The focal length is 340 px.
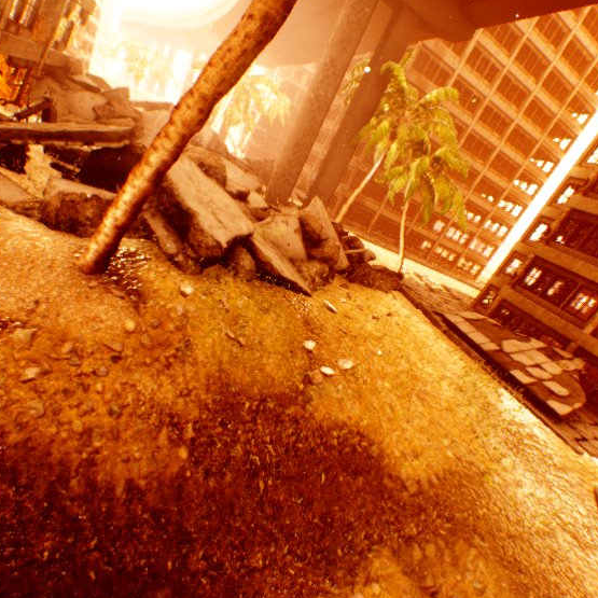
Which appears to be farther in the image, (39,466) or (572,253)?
(572,253)

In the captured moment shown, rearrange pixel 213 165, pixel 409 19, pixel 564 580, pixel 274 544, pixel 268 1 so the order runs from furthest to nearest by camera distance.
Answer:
pixel 409 19 > pixel 213 165 > pixel 564 580 > pixel 274 544 > pixel 268 1

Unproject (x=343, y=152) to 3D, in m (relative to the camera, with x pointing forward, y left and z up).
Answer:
(23.05, -2.92, 9.77)

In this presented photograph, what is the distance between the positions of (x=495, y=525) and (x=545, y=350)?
42.0ft

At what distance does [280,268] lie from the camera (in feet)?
32.0

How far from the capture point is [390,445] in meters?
8.29

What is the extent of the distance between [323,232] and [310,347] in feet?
23.6

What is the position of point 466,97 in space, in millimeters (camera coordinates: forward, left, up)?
(39580, -18965, 22934)

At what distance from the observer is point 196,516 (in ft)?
19.1

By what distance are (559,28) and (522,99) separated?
6.83 meters

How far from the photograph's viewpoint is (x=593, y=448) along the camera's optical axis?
13.2 metres

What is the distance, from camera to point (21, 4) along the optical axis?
11.6m

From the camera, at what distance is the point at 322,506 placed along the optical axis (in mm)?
7130

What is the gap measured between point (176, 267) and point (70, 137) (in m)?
3.82

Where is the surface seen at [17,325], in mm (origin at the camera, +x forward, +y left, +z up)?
(5277, 4364, -418)

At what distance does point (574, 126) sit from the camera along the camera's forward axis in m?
41.4

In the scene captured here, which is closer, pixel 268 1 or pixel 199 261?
pixel 268 1

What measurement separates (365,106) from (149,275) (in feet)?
66.8

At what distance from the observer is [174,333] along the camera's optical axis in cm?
681

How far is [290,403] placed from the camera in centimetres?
766

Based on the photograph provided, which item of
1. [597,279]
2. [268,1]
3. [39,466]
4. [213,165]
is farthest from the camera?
[597,279]

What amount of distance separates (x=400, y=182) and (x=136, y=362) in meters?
19.6

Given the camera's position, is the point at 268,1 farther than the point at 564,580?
No
